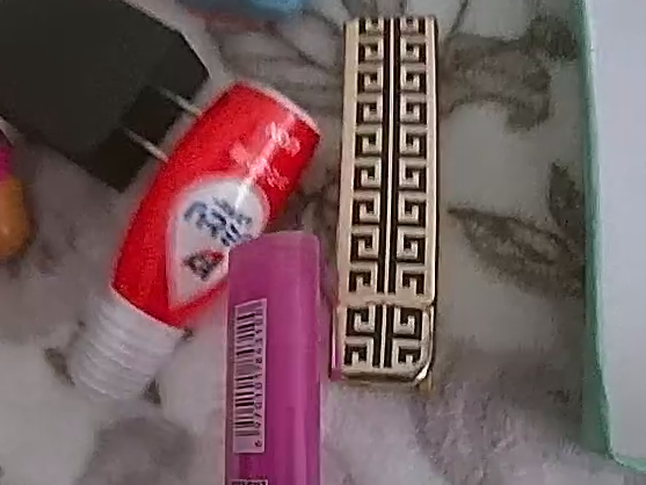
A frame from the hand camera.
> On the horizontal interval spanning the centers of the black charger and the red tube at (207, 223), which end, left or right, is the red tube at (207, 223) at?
right
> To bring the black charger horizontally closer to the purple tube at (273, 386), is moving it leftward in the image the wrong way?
yes
